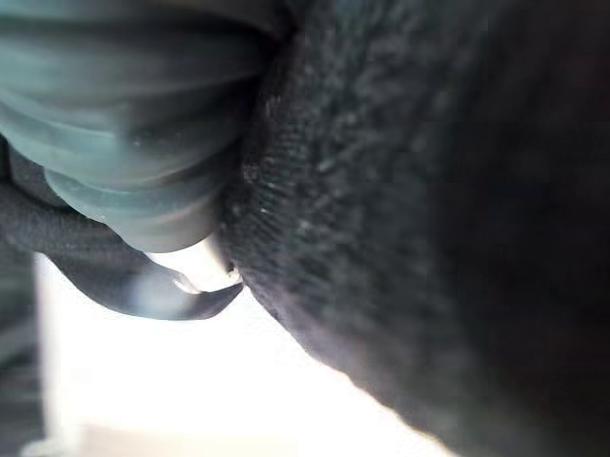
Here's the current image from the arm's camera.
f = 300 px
(1) Could you estimate how far point x=437, y=143 is from the camera in millimetres?
Solution: Point x=437, y=143 sits about 36 mm away.
(2) what depth is point x=445, y=407 at
[millimetres]
Solution: Roughly 41 mm from the viewpoint.
(3) Let me know how far beyond point x=492, y=259 point x=304, y=293 sits along the viewing direction. [millimetres]
Solution: The gap is 29 mm.
(4) Report the depth value at point x=426, y=99. [millimetres]
Solution: Around 37 mm.
(5) what depth is point x=460, y=388 at
[millimetres]
Solution: Maybe 38 mm.
(6) Are the camera and point x=283, y=274 separated by more than 30 mm?
Solution: yep
(7) Give an estimate of the distance between point x=304, y=293 and point x=445, y=407. [millimetres]
Solution: Close to 31 mm.
